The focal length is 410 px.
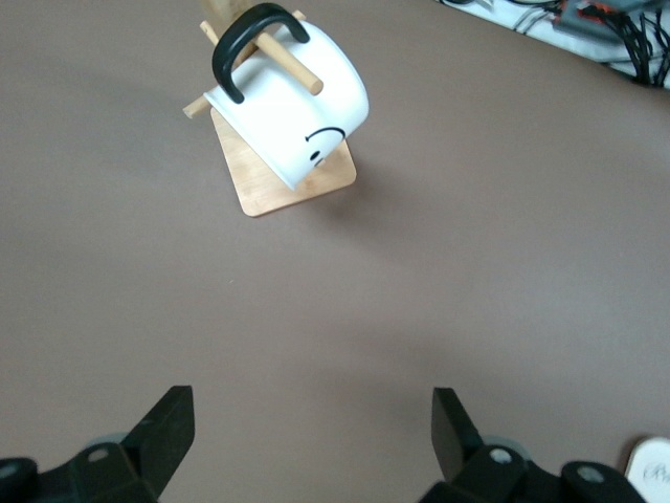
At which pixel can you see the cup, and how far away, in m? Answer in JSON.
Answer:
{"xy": [294, 111], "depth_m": 0.266}

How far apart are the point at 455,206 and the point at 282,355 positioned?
0.311m

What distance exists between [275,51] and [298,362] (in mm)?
410

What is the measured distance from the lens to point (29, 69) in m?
0.553

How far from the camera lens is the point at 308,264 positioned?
1.808 ft

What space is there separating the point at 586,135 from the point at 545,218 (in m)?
0.130

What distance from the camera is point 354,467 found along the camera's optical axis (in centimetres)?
54.4

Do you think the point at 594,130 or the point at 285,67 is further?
the point at 594,130

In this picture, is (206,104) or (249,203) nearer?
(206,104)

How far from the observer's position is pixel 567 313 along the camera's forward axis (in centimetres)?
55.3

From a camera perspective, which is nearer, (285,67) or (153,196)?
(285,67)

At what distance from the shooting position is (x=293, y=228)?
552 mm

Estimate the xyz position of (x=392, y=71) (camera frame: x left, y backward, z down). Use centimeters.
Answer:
(-7.4, -55.8, -25.4)

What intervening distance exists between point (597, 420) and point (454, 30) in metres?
0.571

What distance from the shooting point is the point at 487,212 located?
0.555m

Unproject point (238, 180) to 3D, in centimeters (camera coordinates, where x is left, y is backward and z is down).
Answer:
(13.4, -54.4, -10.1)

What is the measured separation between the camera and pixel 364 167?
55.5 centimetres

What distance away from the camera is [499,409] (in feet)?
1.800
